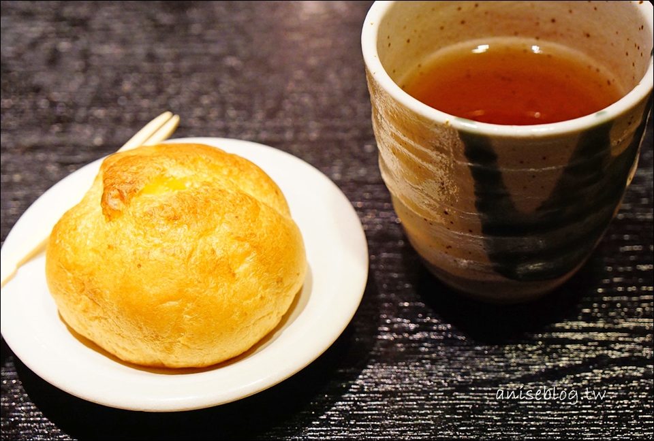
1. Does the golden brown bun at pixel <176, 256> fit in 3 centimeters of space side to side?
No.
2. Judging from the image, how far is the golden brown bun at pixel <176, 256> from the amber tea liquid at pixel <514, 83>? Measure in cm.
~11.1 centimeters
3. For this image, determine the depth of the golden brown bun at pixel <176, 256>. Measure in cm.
I'd estimate 26.2 centimeters.
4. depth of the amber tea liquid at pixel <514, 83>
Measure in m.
I'd say 0.288 meters.
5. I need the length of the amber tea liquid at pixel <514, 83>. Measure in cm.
It comes to about 6.4 centimeters.
